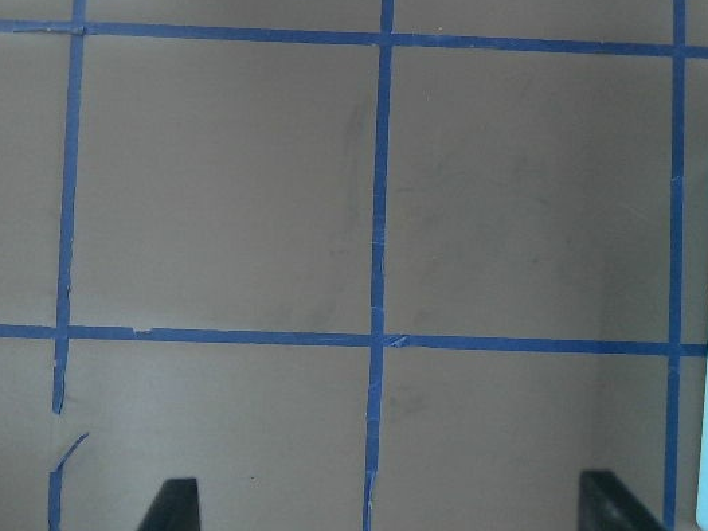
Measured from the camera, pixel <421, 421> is 49.2 cm away.
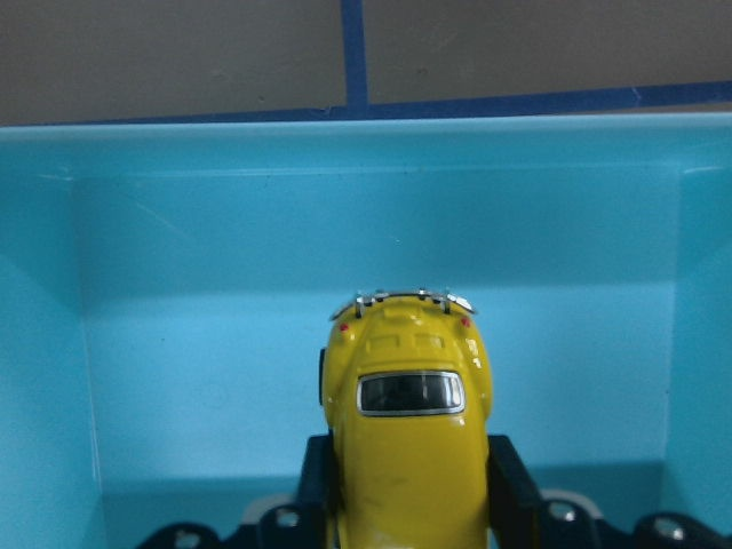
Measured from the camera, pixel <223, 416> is 27.3 cm away.
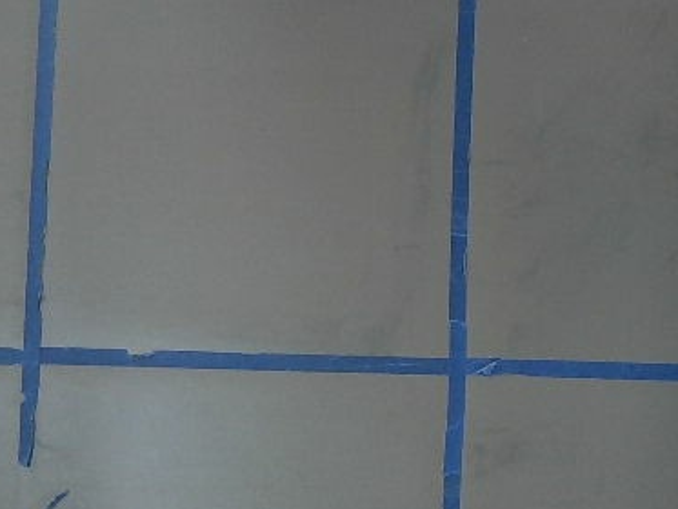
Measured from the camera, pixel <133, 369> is 49.7 cm away.
